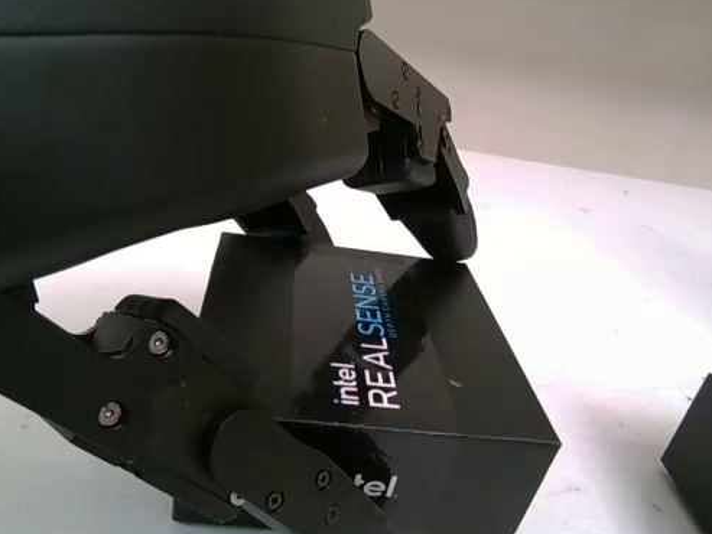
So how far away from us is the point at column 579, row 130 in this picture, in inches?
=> about 19 inches
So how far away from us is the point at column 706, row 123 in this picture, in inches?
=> about 19 inches
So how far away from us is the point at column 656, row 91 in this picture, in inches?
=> about 19 inches
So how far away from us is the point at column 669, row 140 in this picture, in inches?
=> about 19 inches
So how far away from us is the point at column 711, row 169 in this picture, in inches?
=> about 20 inches
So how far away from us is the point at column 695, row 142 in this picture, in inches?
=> about 19 inches
